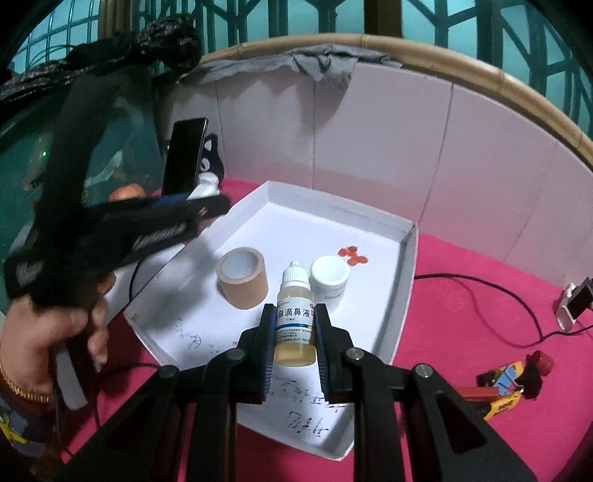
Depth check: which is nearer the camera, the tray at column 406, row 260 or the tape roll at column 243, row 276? tape roll
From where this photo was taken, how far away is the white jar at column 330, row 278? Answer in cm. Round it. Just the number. 20
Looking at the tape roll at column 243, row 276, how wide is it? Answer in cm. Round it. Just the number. 5
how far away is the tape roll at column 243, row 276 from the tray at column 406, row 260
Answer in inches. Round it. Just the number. 8
